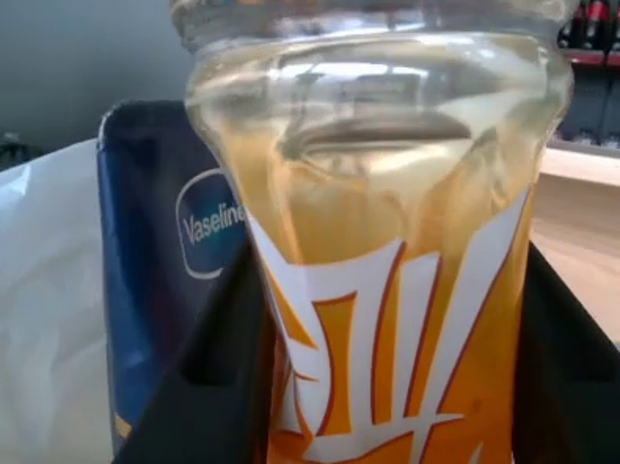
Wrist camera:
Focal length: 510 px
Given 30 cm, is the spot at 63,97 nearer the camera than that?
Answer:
no
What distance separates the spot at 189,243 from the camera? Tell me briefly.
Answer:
I'd say 14.2 cm.
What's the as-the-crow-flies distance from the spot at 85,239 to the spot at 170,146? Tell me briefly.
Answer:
Around 7.8 cm.
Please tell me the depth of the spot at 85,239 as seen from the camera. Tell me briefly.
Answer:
Depth: 19.5 cm.
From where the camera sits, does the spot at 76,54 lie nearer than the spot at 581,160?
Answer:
no
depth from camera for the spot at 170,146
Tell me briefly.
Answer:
13.7 cm or so.
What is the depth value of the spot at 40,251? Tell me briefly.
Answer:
Its depth is about 18.4 cm.
